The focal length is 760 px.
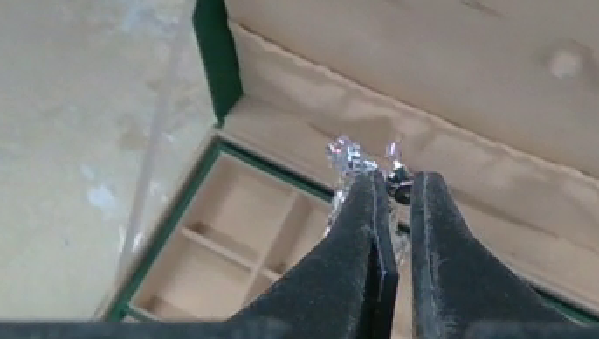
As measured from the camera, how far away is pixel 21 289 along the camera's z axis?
442 millimetres

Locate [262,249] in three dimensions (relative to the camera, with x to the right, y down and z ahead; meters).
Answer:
(-0.016, 0.037, 0.373)

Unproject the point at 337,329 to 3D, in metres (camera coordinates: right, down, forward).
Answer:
(0.004, 0.016, 0.076)

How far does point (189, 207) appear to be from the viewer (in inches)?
14.73

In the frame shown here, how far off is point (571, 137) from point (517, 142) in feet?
0.084

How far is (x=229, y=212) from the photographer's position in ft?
1.266

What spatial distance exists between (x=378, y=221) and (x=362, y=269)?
2.0 cm

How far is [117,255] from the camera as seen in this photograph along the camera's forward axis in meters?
0.436

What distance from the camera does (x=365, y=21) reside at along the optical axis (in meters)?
0.295

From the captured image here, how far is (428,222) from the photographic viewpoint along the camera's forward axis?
0.367ft

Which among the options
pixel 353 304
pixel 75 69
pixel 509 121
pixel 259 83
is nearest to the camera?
pixel 353 304

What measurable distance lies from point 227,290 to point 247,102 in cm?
9.2

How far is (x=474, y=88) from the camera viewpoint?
0.289 metres

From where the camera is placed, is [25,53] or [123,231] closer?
[123,231]

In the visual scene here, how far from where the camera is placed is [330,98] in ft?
1.105

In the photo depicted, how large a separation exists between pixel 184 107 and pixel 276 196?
10.9cm

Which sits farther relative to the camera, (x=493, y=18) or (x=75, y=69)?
(x=75, y=69)
